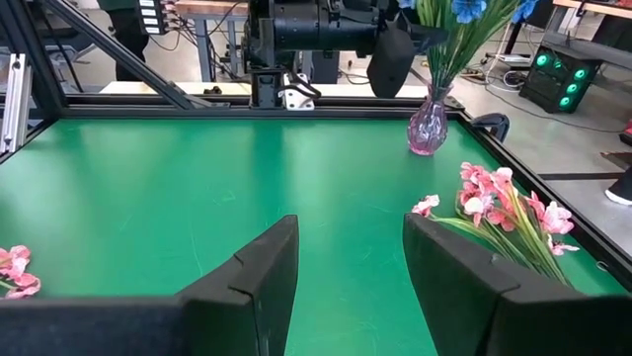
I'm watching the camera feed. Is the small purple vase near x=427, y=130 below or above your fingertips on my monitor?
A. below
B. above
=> B
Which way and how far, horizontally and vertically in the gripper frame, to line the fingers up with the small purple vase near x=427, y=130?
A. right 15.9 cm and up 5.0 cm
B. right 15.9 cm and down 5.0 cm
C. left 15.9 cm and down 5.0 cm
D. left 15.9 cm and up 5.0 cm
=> B
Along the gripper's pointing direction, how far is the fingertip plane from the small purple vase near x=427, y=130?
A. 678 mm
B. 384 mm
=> B
